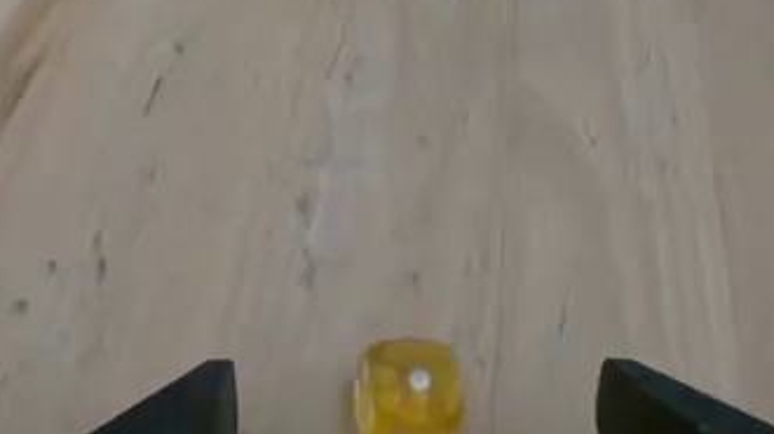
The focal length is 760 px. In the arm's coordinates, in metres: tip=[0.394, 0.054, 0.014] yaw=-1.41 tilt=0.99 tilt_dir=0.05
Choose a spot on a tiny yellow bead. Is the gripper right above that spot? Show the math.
Tiny yellow bead: pixel (409, 383)
Spot straight below the gripper: (410, 398)
Gap right in the image ≈ -0.001 m
Gap up in the image ≈ 0.002 m
Image right, in the arm's axes = (cos(yaw), sin(yaw)) = (cos(-1.41), sin(-1.41)) = (0.160, -0.987)
Image up, in the arm's axes = (-sin(yaw), cos(yaw)) = (0.987, 0.160)
Move = gap right × image right + gap up × image up = -0.001 × (0.160, -0.987) + 0.002 × (0.987, 0.160) = (0.002, 0.001) m
Target = tip + move = (0.394, 0.054) + (0.002, 0.001) = (0.396, 0.055) m
Distance to move = √(0.002² + 0.001²) = 0.002 m
Lined up (within 0.02 m)? 0.002 < 0.02, so yes
